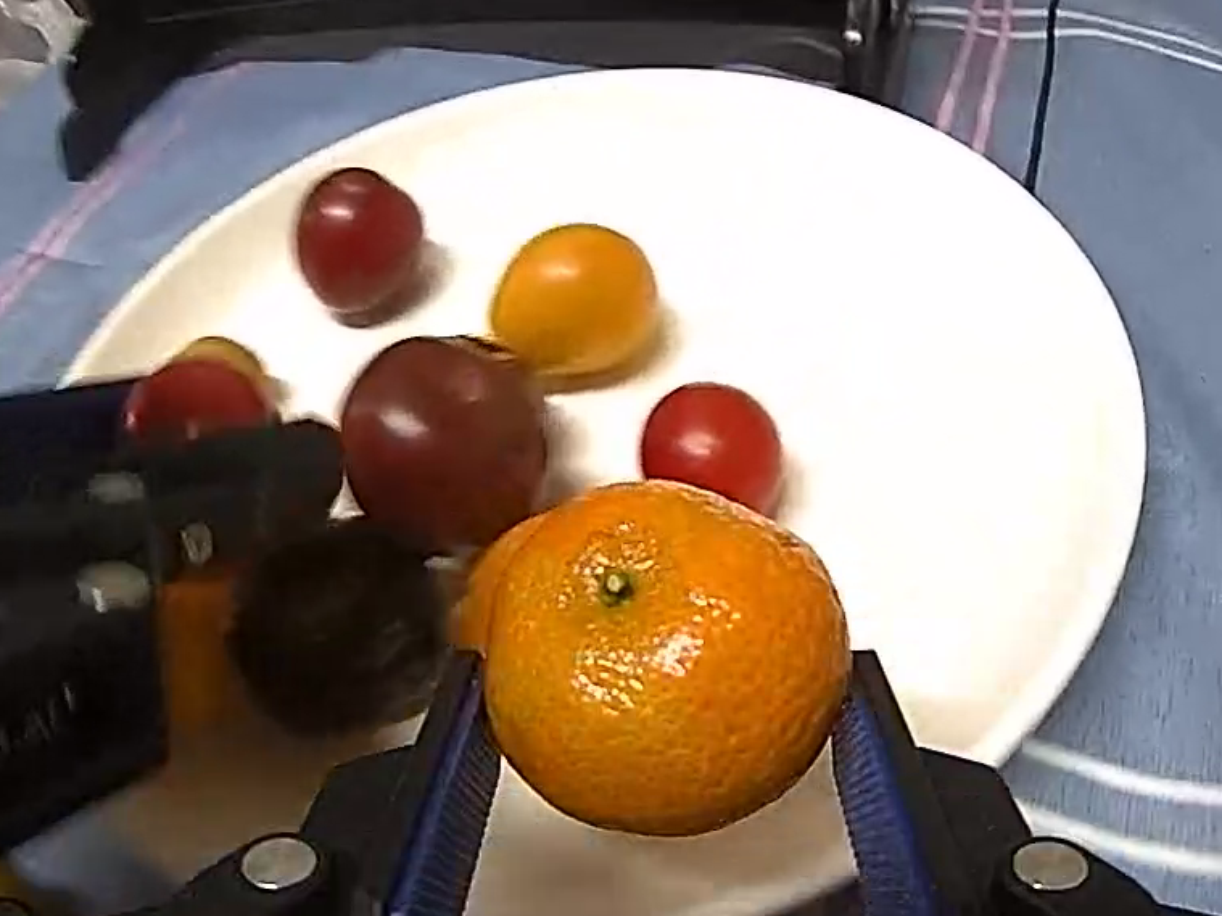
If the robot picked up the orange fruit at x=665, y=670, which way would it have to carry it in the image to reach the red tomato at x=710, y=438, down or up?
up
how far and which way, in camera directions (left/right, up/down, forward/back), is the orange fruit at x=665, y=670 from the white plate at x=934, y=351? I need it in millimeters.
64 mm left, then 43 mm down, then 132 mm back
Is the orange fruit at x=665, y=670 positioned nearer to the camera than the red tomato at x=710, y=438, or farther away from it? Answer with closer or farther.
closer
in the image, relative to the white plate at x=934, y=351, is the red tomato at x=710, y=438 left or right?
left
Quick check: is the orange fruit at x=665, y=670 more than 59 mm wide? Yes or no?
no
